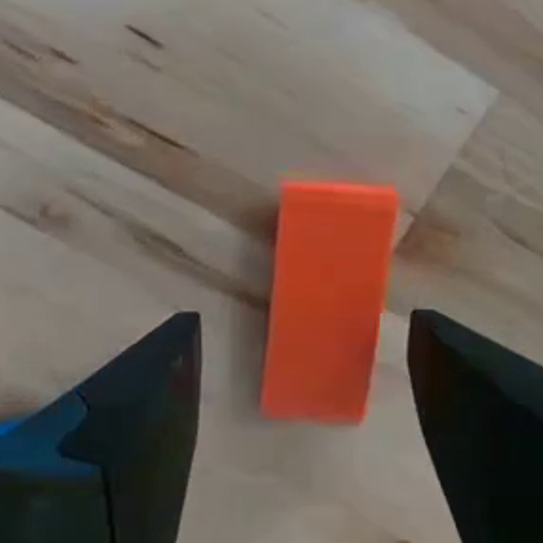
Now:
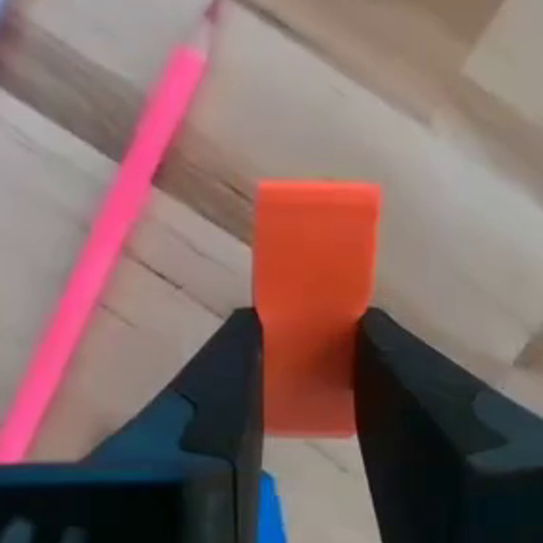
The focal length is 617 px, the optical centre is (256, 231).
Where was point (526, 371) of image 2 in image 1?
[410, 262]
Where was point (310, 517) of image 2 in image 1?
hidden
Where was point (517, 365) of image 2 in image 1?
[398, 254]
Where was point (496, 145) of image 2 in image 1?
out of view
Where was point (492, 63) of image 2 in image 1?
out of view
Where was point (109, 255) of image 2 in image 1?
out of view
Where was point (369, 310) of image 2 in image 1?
on the gripper
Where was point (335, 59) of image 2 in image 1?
out of view
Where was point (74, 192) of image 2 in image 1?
out of view
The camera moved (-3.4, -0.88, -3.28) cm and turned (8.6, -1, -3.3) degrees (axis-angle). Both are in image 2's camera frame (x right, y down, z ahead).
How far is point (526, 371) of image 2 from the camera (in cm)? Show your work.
Same point in image 1: (410, 262)
Lens distortion: small
Corrected for the turn = (410, 262) rotated by (-8.6, 1, 3.3) degrees = (420, 366)
Parallax in x = 420 − 526 = -106 px
Pixels from centre = 420 − 256 = 164 px
Depth = (focal length × move right − pixels from centre × move ahead) ÷ parallax = (617 × (-3.4) − 164 × (-3.28)) ÷ (-106) = (-2097.8 − (-537.92)) ÷ (-106) = -1559.88 ÷ (-106) = 14.7 cm
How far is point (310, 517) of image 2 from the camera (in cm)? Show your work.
Same point in image 1: hidden, so can't triangulate
Estimated depth ≈ 15.2 cm
